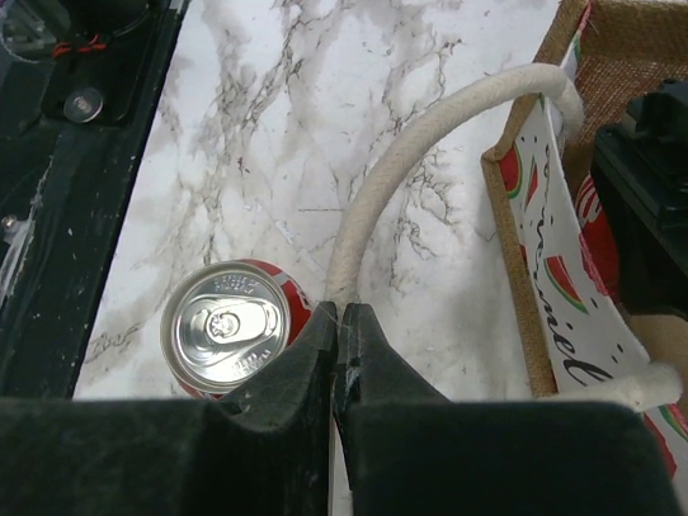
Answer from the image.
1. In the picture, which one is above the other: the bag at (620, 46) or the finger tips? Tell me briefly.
In the picture, the bag at (620, 46) is above the finger tips.
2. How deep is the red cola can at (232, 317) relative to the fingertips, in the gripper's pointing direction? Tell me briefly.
2.8 cm or so.
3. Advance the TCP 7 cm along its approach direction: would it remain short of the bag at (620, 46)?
yes
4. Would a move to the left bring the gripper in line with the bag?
no
